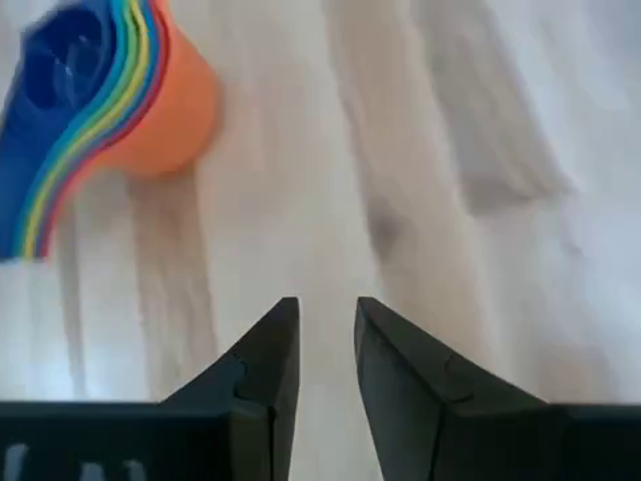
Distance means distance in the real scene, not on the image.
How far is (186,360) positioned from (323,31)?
0.19m

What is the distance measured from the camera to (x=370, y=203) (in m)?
0.21

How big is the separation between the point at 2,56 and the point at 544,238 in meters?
0.38

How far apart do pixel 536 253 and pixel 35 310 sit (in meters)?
0.28

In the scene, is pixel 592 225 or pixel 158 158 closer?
pixel 592 225

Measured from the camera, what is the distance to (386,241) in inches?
7.90

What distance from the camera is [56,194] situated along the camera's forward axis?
0.19 m

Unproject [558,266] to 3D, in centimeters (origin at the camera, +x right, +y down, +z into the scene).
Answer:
(9.4, 1.0, 17.8)

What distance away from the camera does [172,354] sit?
8.88 inches

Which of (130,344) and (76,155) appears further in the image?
(130,344)

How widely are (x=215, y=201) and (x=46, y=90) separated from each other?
94mm

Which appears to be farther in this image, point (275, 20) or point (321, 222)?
point (275, 20)

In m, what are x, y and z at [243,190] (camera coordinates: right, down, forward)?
(-0.041, -0.026, 0.228)

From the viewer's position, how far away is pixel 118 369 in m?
0.23

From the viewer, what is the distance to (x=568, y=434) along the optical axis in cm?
4.0

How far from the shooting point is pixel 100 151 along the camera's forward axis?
7.61 inches

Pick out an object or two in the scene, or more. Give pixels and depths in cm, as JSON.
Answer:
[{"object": "cups", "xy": [95, 114], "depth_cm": 18.4}]

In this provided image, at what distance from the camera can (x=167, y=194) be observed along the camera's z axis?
0.24 meters
